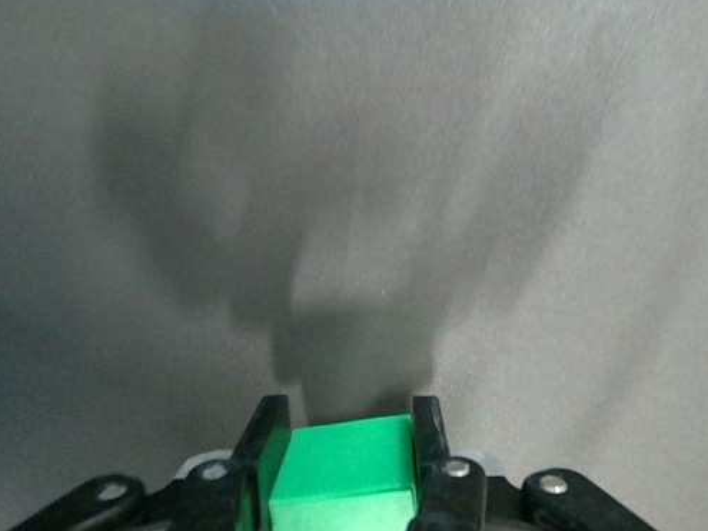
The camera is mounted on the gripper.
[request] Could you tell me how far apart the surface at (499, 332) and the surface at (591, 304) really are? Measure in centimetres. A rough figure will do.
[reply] 3 cm
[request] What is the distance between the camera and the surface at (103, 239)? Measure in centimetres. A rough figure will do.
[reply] 17 cm
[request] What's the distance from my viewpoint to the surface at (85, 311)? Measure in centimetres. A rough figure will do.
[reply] 18 cm
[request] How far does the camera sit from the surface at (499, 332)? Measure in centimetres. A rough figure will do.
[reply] 17 cm
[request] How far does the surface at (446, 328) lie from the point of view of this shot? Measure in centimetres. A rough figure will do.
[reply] 17 cm
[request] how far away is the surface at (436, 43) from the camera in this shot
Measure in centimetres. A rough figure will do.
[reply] 15 cm
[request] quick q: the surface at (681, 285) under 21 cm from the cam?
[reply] yes
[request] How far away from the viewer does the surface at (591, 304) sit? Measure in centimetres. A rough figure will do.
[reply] 17 cm
